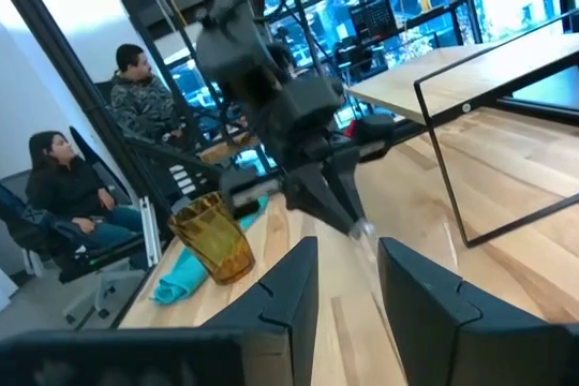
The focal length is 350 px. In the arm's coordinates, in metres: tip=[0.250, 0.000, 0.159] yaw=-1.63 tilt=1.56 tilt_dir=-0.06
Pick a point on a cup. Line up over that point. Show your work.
Cup: at (207, 229)
Spot straight below the gripper: below the image
Gap right in the image ≈ -0.209 m
Gap up in the image ≈ 0.315 m
Image right, in the arm's axes = (cos(yaw), sin(yaw)) = (cos(-1.63), sin(-1.63)) = (-0.059, -0.998)
Image up, in the arm's axes = (-sin(yaw), cos(yaw)) = (0.998, -0.059)
Move = gap right · image right + gap up · image up = -0.209 · (-0.059, -0.998) + 0.315 · (0.998, -0.059) = (0.327, 0.190) m
Target = tip + move = (0.250, 0.000) + (0.327, 0.190) = (0.577, 0.190) m
Distance to move = √(0.327² + 0.190²) = 0.378 m
Lined up before moving (within 0.02 m)? 0.378 ≥ 0.02, so no
